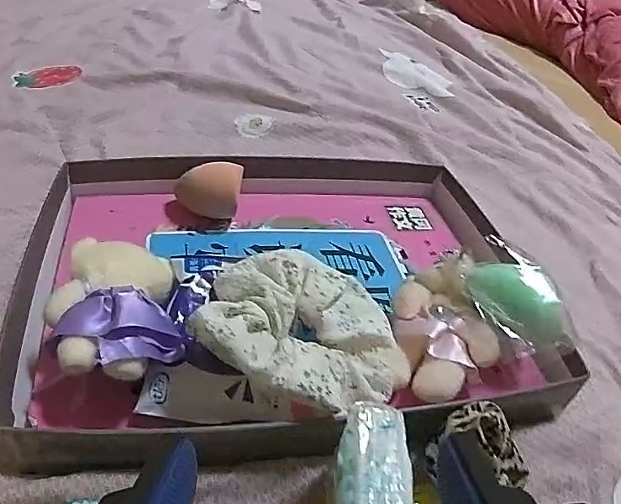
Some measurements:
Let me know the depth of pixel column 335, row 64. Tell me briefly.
From the lens, pixel column 335, row 64 is about 59.9 centimeters away.
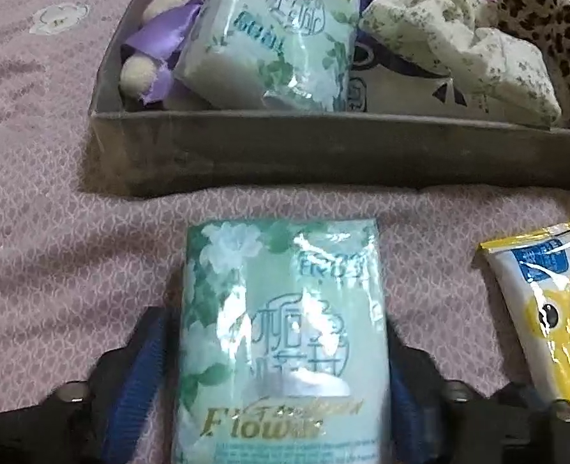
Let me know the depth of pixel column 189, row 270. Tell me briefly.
From the lens, pixel column 189, row 270 is about 9.7 centimeters away.
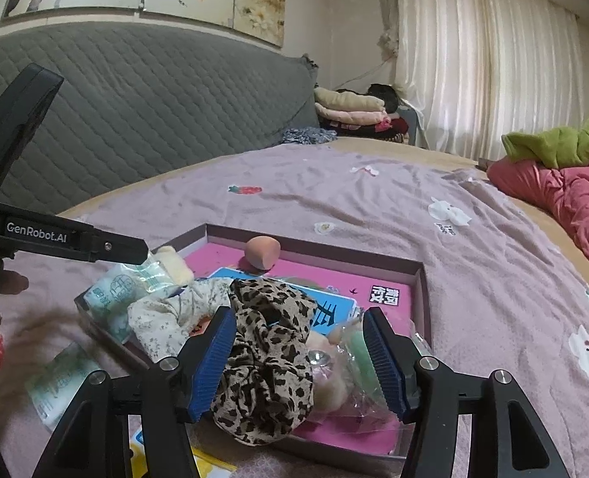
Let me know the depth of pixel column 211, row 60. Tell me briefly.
From the lens, pixel column 211, row 60 is about 83.8 centimeters away.
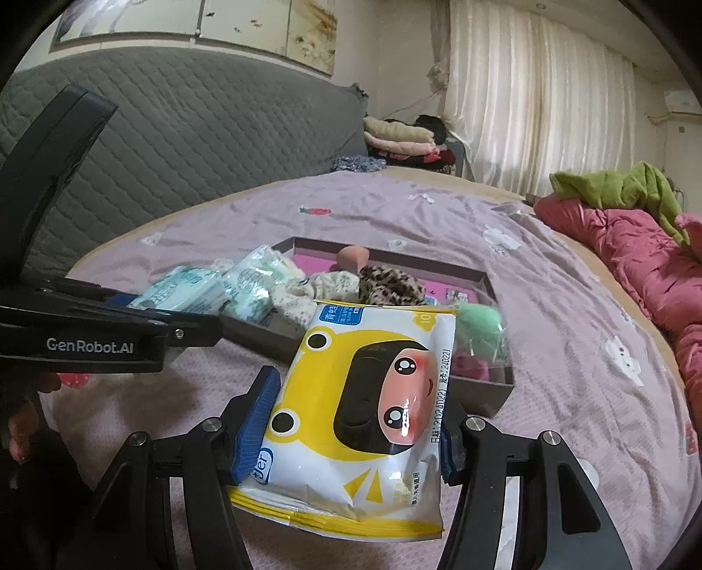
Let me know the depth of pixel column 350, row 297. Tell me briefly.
From the lens, pixel column 350, row 297 is about 24.8 centimeters away.
